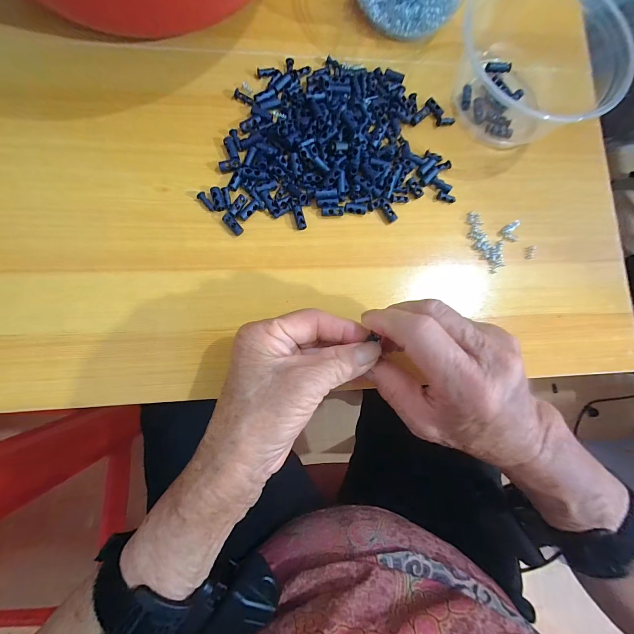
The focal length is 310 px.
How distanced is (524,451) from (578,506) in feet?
0.176

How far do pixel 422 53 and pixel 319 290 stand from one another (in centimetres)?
25.0

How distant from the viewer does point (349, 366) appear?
0.187 meters

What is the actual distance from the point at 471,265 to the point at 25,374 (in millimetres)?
365

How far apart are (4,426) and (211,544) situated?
855 millimetres

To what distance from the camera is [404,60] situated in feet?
0.943

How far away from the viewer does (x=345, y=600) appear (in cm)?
20.5

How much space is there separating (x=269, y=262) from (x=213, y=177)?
0.085 metres

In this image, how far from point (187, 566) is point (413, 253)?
267mm

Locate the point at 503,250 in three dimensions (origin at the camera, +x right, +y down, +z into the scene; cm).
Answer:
(16.7, -6.0, 27.6)

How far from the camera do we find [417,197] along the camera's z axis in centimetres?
27.2

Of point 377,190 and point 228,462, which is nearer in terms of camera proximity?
point 228,462

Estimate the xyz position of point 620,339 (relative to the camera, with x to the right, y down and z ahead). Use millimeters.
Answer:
(276, 20, 280)

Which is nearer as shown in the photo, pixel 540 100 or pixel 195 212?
pixel 195 212

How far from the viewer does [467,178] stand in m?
0.281

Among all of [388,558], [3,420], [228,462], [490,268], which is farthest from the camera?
[3,420]

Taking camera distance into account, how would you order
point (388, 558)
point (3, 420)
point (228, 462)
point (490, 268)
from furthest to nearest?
point (3, 420)
point (490, 268)
point (388, 558)
point (228, 462)

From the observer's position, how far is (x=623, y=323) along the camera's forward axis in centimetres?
28.4

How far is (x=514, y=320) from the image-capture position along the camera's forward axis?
0.885 feet

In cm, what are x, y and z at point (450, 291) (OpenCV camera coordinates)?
(11.6, -2.2, 26.6)

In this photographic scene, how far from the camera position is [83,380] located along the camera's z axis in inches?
8.88

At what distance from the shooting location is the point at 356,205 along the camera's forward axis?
0.260 m

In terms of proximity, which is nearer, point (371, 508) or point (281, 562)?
point (281, 562)
